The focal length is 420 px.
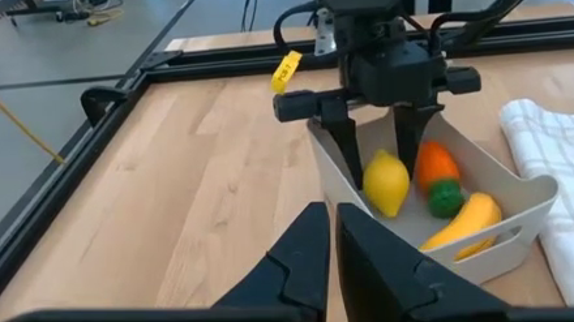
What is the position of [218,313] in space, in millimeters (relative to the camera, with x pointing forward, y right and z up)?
(36, -6, -13)

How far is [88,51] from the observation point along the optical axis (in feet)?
10.63

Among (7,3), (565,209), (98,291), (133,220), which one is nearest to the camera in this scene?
(565,209)

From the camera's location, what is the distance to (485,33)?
605 millimetres

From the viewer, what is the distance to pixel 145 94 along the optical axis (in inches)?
26.69

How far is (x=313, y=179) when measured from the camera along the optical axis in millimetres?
464

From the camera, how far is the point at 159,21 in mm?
3520

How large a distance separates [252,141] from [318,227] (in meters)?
0.45

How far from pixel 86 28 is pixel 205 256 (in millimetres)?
3877

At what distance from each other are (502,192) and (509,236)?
4.6 cm

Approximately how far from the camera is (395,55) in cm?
32.4

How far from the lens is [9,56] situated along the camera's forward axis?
11.179 ft

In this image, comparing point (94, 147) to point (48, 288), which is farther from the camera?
point (94, 147)

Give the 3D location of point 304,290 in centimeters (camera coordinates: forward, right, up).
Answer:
(6.3, 0.3, -1.9)

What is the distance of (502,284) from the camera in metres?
0.33

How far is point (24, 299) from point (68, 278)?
0.04 meters

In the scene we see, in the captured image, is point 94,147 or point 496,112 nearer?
point 496,112

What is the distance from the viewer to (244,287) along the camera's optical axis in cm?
6.5

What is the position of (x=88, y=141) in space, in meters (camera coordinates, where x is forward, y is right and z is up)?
(0.567, -0.265, 0.026)

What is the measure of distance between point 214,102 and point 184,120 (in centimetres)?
5.5

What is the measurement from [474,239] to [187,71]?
537mm

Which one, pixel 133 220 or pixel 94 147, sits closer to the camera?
pixel 133 220

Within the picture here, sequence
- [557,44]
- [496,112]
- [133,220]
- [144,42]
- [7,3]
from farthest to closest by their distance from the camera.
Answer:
[7,3] → [144,42] → [557,44] → [496,112] → [133,220]
